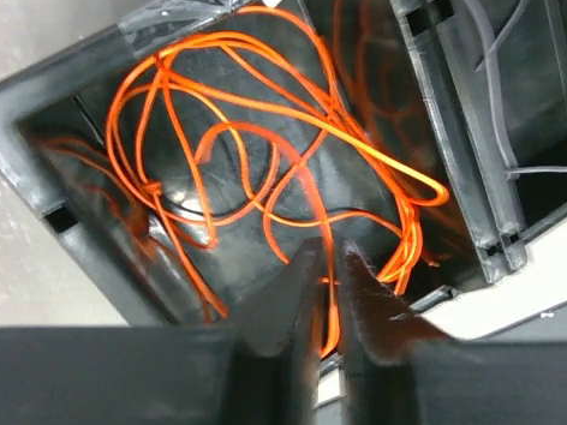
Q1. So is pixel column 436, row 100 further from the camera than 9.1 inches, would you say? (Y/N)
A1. N

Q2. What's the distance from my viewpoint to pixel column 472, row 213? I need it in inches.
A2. 6.4

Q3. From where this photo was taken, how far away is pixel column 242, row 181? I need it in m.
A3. 0.216

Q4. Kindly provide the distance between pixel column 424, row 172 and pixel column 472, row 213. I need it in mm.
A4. 23

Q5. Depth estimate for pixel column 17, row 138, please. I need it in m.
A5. 0.116

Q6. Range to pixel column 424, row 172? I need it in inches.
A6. 6.7

